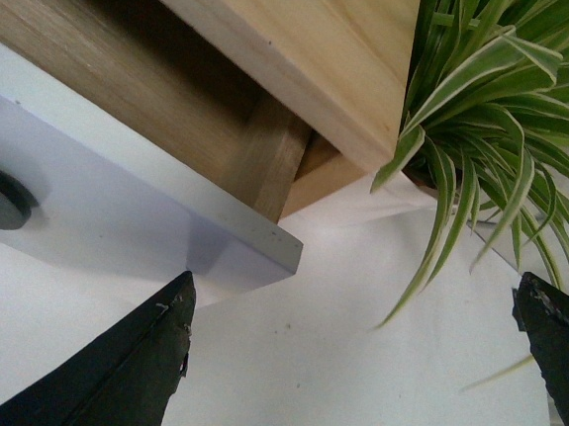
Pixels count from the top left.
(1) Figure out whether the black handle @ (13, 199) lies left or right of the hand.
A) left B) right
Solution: A)
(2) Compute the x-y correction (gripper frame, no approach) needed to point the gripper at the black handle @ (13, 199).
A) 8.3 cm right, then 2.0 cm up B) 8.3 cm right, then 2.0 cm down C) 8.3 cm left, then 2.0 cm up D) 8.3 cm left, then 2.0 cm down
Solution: C)
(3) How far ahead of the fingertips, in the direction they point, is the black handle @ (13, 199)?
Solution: 0.7 cm
